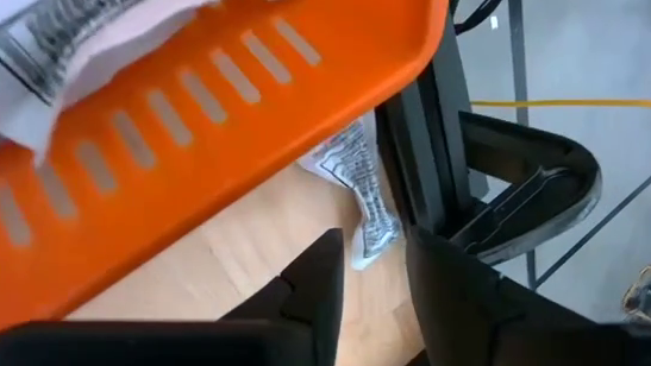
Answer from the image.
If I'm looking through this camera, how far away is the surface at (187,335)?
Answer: 1.4 in
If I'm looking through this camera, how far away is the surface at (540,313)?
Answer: 2.3 in
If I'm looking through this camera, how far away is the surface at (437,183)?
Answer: 4.8 in
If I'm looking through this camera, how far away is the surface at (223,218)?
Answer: 4.3 in
